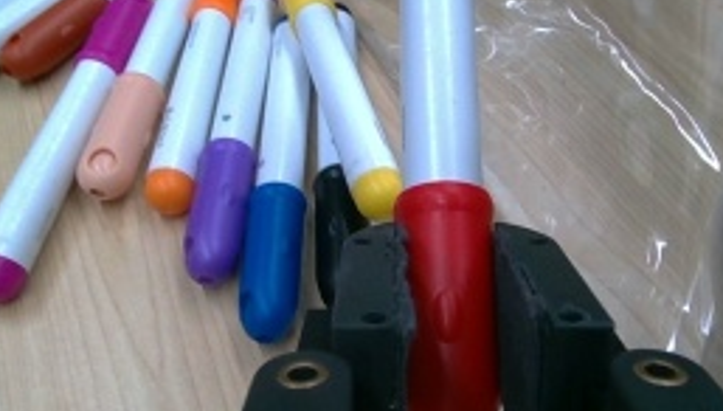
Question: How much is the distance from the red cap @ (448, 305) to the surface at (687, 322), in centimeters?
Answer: 11.3 centimeters

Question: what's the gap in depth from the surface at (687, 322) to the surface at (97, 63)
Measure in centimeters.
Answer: 4.7 centimeters

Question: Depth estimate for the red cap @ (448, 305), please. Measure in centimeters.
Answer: 9.6 centimeters

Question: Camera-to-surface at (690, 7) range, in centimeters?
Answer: 26.7 centimeters

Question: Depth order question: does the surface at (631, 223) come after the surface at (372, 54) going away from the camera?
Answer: no

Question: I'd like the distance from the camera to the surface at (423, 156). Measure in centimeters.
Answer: 11.7 centimeters

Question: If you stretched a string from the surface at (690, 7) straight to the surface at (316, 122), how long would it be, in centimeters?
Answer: 18.0 centimeters

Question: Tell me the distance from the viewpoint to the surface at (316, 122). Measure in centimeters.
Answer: 21.6 centimeters

